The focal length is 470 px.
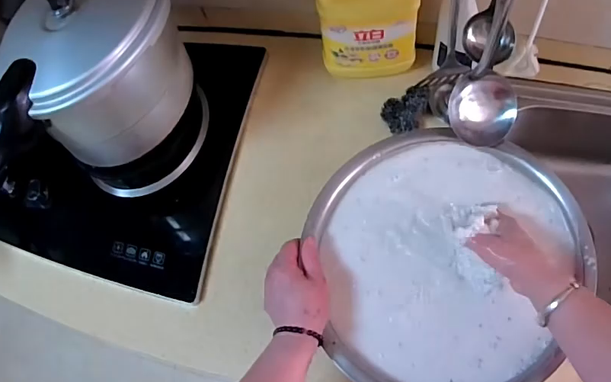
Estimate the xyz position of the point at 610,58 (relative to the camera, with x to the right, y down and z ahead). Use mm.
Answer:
(526, -225, 669)

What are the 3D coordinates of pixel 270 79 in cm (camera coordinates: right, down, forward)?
(-6.1, -18.4, 77.7)

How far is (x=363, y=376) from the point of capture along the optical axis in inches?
19.08

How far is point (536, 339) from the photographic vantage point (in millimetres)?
474

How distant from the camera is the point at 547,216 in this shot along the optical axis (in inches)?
20.58

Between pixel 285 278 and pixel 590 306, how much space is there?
30.7 centimetres

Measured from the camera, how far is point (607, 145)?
73.0 centimetres

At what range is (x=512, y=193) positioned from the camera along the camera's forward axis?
545mm

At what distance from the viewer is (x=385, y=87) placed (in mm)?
740

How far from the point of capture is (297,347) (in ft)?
1.46

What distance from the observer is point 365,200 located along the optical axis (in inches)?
22.40

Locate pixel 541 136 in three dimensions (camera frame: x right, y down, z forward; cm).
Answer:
(43.5, -9.5, 79.1)

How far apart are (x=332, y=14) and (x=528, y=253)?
1.343 ft

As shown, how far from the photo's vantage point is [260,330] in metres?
0.62
